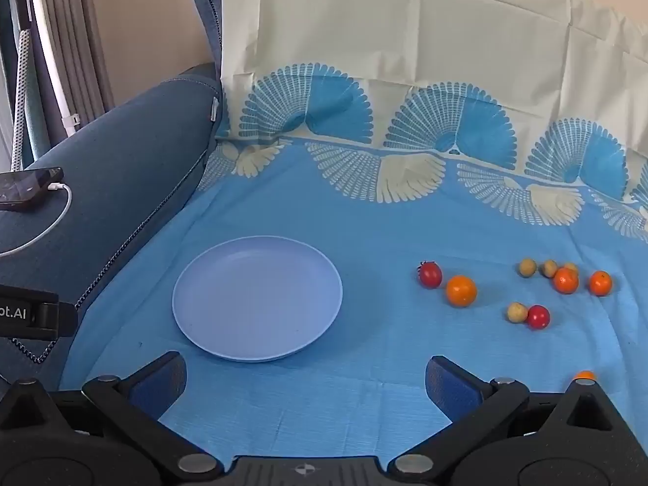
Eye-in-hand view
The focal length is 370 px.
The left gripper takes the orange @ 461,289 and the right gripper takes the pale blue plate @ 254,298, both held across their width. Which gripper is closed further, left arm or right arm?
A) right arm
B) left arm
B) left arm

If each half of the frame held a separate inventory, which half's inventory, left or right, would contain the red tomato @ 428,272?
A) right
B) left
A) right

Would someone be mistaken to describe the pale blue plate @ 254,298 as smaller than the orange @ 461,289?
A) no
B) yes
B) yes

